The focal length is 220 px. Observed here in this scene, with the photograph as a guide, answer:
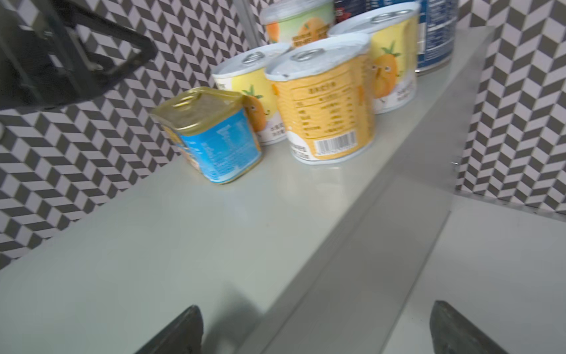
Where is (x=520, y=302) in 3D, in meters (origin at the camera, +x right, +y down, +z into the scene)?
(0.398, 0.196, 0.303)

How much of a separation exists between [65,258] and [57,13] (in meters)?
0.169

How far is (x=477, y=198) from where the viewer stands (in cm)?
49.3

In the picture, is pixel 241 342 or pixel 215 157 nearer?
pixel 241 342

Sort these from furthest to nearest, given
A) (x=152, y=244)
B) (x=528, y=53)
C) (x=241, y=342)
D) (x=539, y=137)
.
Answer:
(x=539, y=137), (x=528, y=53), (x=152, y=244), (x=241, y=342)

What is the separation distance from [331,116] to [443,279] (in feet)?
1.372

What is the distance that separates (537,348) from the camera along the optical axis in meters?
0.257

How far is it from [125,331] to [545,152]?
2.140ft

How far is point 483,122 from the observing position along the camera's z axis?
1.384ft

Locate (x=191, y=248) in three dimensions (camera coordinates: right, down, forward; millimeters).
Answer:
(-58, 45, 150)

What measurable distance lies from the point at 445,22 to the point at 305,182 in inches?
7.82

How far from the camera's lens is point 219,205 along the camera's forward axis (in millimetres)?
174

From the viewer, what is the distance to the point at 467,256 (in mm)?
388

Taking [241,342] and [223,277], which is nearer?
[241,342]

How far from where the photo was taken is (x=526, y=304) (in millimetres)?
299

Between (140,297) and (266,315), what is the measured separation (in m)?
0.080

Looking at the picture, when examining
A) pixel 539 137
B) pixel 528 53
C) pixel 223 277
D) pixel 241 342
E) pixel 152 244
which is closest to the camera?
pixel 241 342

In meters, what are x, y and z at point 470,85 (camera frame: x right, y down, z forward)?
(0.231, -0.107, 0.253)

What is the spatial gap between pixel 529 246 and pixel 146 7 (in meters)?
0.931

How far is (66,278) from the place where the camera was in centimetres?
16.8

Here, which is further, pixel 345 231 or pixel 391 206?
pixel 391 206

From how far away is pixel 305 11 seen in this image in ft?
0.701

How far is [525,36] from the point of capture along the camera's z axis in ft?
1.069
